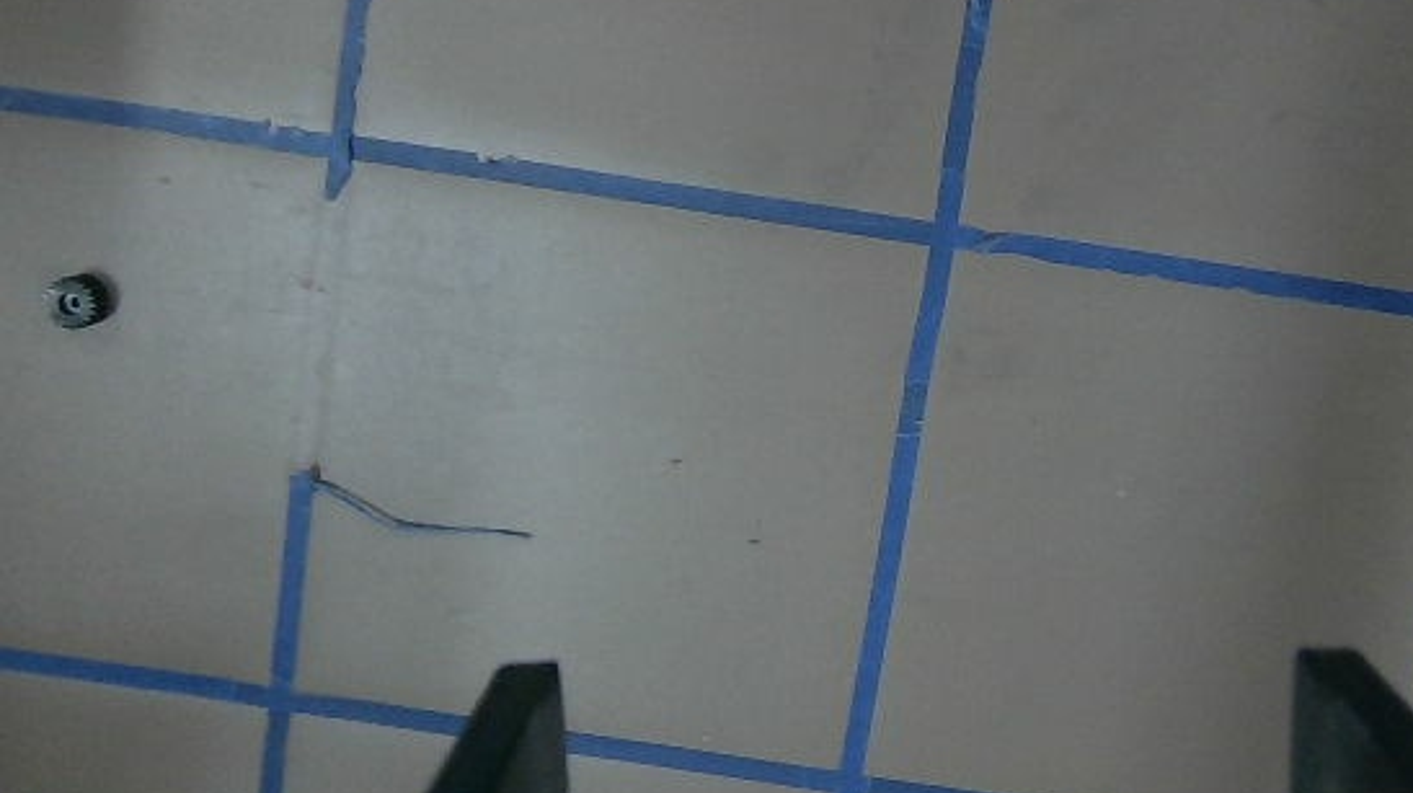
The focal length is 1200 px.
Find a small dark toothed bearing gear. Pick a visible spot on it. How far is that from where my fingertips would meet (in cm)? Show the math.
Where the fingertips would meet: at (920, 683), depth ≈ 16.0 cm
Small dark toothed bearing gear: at (83, 300), depth ≈ 49.0 cm
Forward = object depth − fingertip depth = 49.0 − 16.0 = 33.0 cm
Right of the fingertips ≈ -31.8 cm
Down from the fingertips ≈ -3.7 cm
Distance = √(forward² + right² + down²) = √(33.0² + (-31.8)² + (-3.7)²) = 46.0 cm
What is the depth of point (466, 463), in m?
0.504
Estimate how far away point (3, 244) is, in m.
0.496
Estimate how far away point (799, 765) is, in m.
0.517
